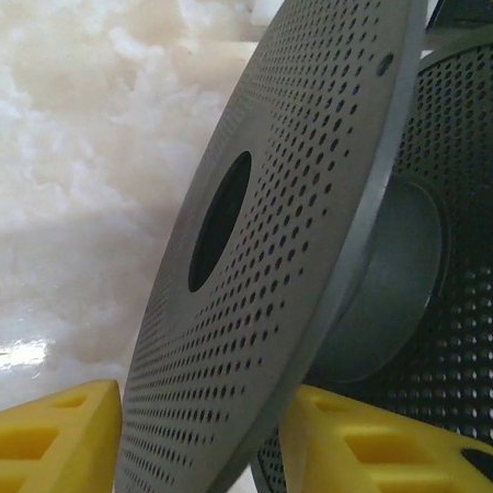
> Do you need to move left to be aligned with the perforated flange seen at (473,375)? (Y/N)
N.
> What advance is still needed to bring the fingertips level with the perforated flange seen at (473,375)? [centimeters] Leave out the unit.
2.1
